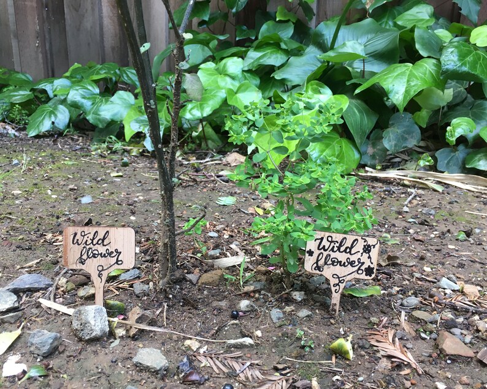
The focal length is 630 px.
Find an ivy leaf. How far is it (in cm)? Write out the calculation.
Pixel: (406, 80)
Endpoints: (355, 92), (439, 72)
Apparent span = sqrt((439 - 355)^2 + (92 - 72)^2) = 86 px
Physical span ≈ 11.5 cm
Distance = focal length * physical span / apparent span = 630 * 11.5 / 86 = 84.2 cm
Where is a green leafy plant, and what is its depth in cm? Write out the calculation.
Pixel: (299, 171)
Endpoints: (288, 96), (288, 282)
Apparent span = 282 - 96 = 186 px
Physical span ≈ 15.7 cm
Distance = focal length * physical span / apparent span = 630 * 15.7 / 186 = 53.2 cm
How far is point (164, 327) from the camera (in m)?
0.517
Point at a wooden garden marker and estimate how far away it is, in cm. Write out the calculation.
Pixel: (341, 260)
Endpoints: (304, 264), (376, 256)
Apparent span = sqrt((376 - 304)^2 + (264 - 256)^2) = 72 px
Physical span ≈ 6.1 cm
Distance = focal length * physical span / apparent span = 630 * 6.1 / 72 = 53.4 cm
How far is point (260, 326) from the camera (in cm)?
52.4
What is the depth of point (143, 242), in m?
0.637
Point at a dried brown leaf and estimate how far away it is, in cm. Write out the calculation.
Pixel: (392, 347)
Endpoints: (369, 331), (422, 371)
Apparent span = sqrt((422 - 369)^2 + (371 - 331)^2) = 66 px
Physical span ≈ 5.3 cm
Distance = focal length * physical span / apparent span = 630 * 5.3 / 66 = 50.6 cm
